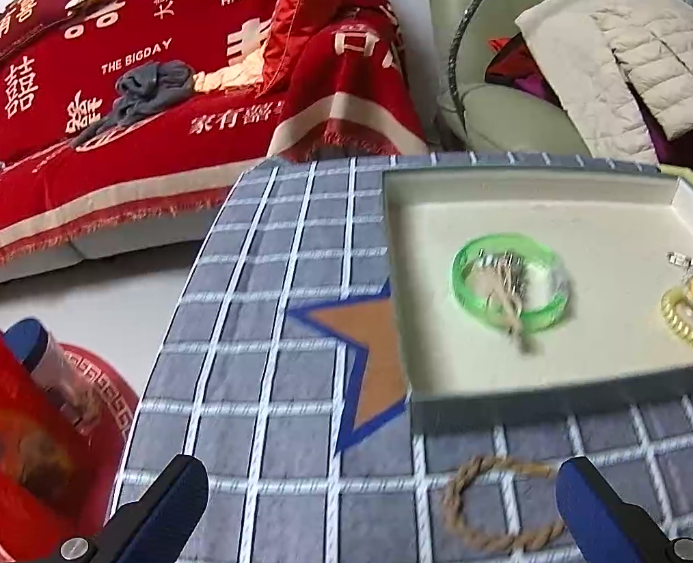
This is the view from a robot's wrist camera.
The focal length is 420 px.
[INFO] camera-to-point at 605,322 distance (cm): 22.0
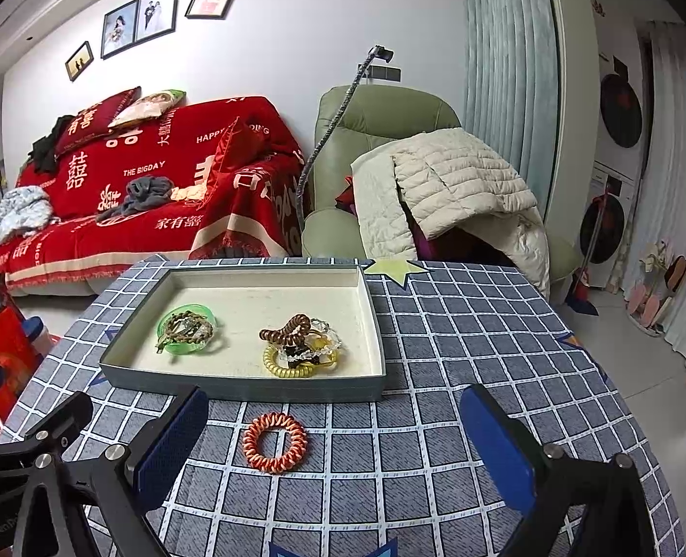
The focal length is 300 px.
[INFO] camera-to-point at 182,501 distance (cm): 15.1
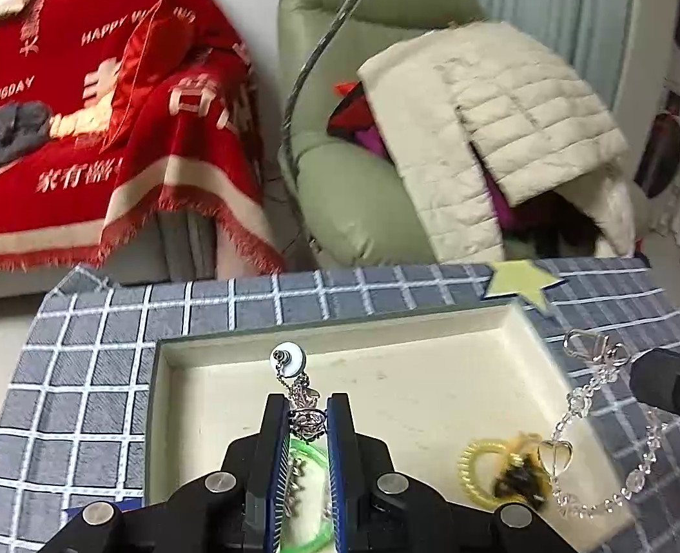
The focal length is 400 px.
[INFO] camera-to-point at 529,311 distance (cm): 36.1
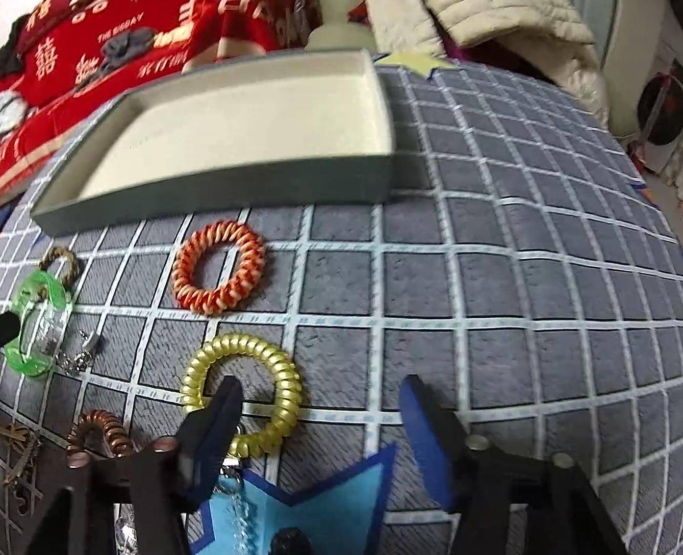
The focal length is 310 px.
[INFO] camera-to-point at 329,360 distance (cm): 13.2
